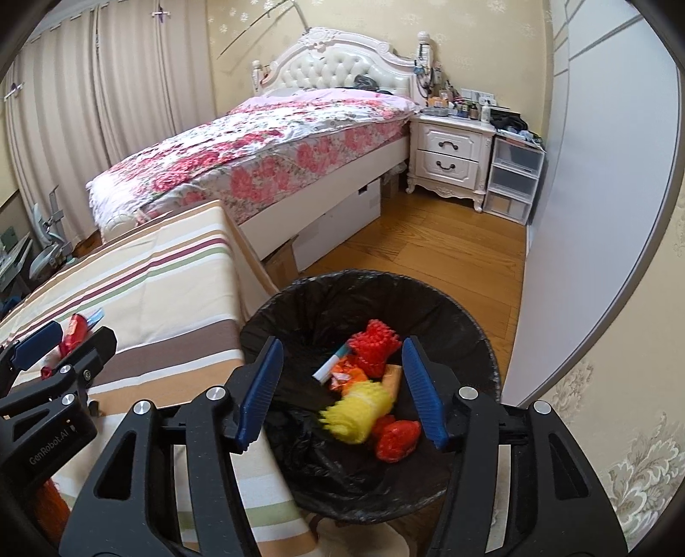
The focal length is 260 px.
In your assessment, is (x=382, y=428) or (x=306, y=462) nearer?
(x=306, y=462)

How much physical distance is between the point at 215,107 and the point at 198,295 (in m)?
3.323

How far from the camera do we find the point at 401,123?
132.2cm

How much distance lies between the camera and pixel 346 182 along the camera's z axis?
1.153m

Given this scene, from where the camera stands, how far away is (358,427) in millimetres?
235

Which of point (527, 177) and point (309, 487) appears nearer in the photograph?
point (309, 487)

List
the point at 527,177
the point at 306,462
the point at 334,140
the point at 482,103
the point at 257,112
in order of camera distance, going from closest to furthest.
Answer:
1. the point at 306,462
2. the point at 334,140
3. the point at 527,177
4. the point at 482,103
5. the point at 257,112

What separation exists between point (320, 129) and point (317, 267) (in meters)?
0.611

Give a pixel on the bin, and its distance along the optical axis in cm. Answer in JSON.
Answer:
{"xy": [428, 300], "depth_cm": 30.2}

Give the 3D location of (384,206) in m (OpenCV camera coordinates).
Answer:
(0.258, -0.439, 1.605)

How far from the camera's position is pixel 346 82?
5.682ft

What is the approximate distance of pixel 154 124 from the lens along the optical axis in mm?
1891

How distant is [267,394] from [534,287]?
3.371 ft

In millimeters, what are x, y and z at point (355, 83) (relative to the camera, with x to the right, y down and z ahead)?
(93, -1493, 1647)

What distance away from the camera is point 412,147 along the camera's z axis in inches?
59.33

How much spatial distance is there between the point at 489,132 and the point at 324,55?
1538 millimetres

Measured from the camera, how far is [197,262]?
9.63 inches

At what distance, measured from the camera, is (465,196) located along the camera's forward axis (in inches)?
59.36
